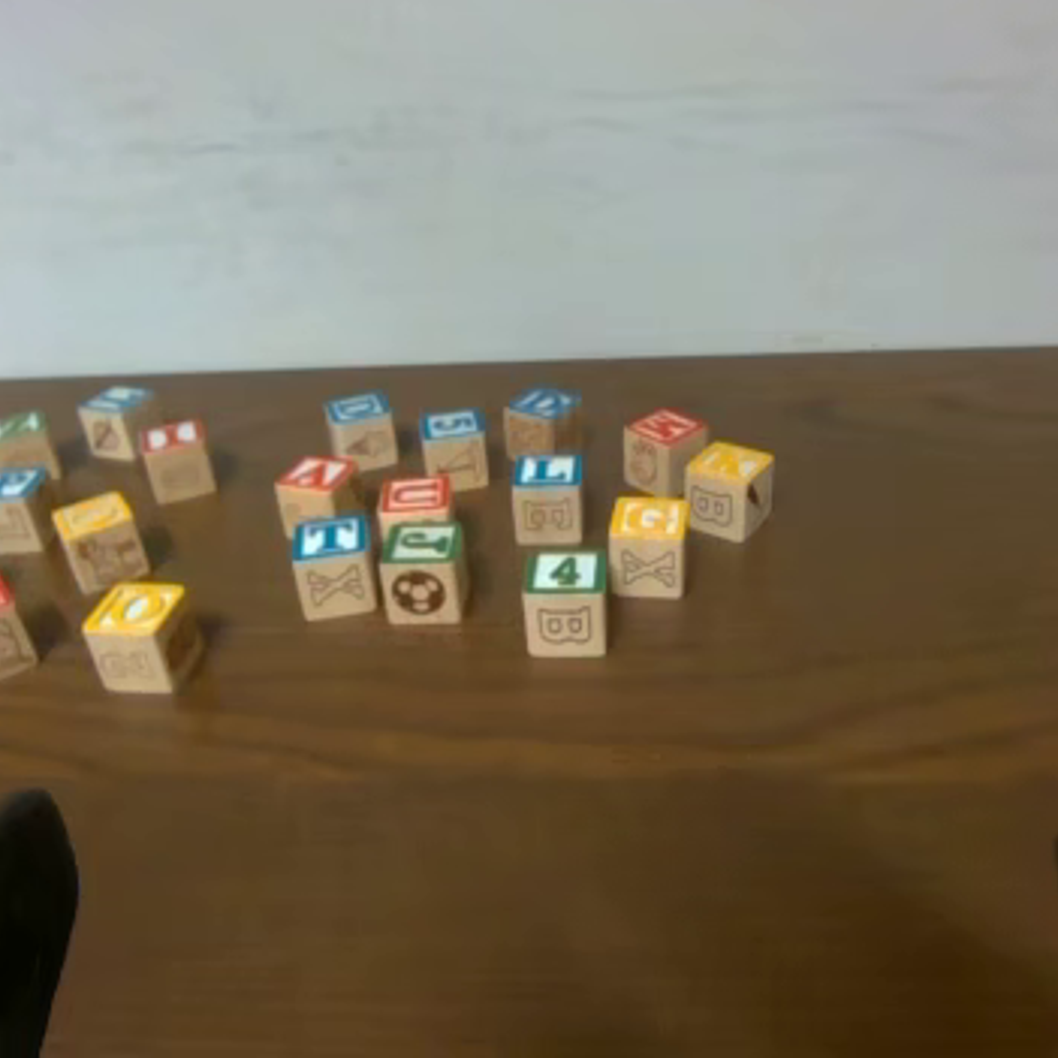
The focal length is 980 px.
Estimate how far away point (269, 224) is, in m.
0.593
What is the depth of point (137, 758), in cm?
34.3
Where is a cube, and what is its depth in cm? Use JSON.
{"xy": [727, 474], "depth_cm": 42.7}
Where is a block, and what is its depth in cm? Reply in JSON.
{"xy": [140, 631], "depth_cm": 35.6}
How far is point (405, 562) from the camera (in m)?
0.386
